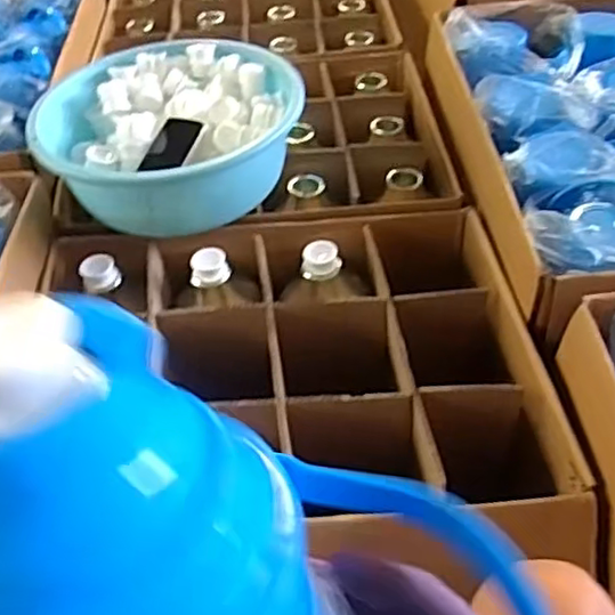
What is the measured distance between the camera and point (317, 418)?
0.792m

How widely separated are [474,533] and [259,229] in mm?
722

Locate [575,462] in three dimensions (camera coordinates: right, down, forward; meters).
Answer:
(0.265, 0.153, 0.727)

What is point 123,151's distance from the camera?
39.39 inches

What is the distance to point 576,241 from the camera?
0.802 metres

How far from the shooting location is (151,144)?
100.3 cm

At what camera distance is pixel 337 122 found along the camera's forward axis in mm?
1198

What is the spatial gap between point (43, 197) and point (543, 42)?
888mm

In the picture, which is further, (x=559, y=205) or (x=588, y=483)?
(x=559, y=205)

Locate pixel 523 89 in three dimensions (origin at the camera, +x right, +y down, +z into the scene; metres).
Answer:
(0.300, -0.303, 1.011)

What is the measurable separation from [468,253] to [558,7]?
52.5 centimetres

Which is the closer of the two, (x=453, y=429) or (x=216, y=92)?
(x=453, y=429)

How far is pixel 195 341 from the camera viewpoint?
0.899m

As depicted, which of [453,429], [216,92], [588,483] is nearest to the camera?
[588,483]

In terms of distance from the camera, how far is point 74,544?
8.85 inches

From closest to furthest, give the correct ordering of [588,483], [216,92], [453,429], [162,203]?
[588,483], [453,429], [162,203], [216,92]

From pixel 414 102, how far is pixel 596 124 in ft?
1.317

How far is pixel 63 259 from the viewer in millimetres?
1008

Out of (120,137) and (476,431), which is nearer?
(476,431)

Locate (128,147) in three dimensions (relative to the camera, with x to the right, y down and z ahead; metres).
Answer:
(-0.245, -0.219, 0.999)

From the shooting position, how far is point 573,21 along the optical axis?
119.2cm

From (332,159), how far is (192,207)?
0.805ft

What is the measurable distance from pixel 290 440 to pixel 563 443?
11.03 inches
